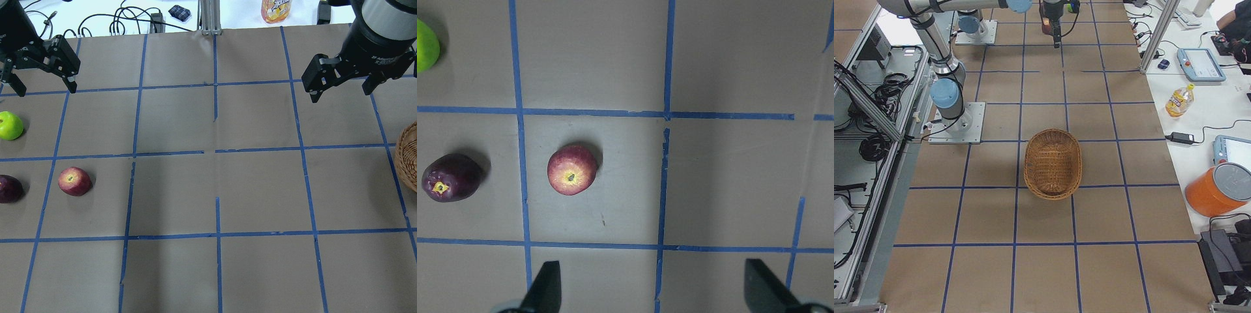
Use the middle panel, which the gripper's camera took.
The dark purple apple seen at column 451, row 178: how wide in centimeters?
8.0
